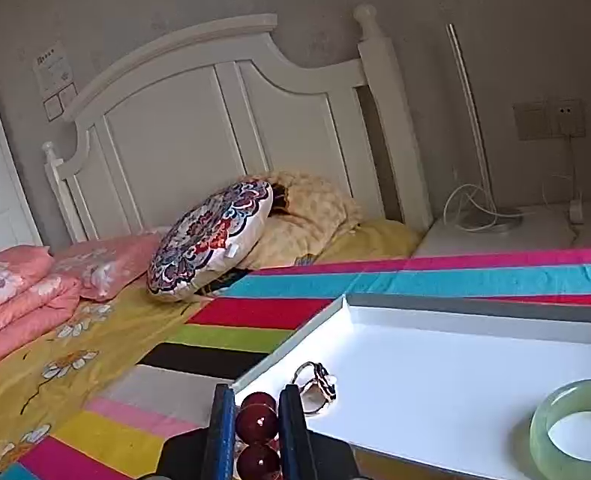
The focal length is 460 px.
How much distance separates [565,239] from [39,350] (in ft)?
4.090

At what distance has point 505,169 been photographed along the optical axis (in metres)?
1.056

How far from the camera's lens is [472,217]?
1053mm

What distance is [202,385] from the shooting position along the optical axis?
399 millimetres

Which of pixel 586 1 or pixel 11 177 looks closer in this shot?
pixel 586 1

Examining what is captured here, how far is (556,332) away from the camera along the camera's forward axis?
0.307 meters

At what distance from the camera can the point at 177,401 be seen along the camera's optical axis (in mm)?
383

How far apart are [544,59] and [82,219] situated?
6.020ft

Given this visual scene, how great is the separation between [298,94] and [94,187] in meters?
1.007

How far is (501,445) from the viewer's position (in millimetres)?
234

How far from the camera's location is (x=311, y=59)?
3.941ft

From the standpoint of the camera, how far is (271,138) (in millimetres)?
1303

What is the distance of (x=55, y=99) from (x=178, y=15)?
0.812 m

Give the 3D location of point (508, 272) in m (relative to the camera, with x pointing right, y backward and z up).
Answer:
(0.223, -0.447, -0.029)

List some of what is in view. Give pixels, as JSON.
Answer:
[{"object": "dark red bead bracelet", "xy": [258, 465]}, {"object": "ring", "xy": [314, 379]}]

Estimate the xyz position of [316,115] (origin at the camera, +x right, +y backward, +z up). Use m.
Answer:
(0.059, -1.216, 0.335)

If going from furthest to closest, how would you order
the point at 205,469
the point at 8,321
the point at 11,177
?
the point at 11,177 > the point at 8,321 > the point at 205,469

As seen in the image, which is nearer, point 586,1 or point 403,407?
point 403,407
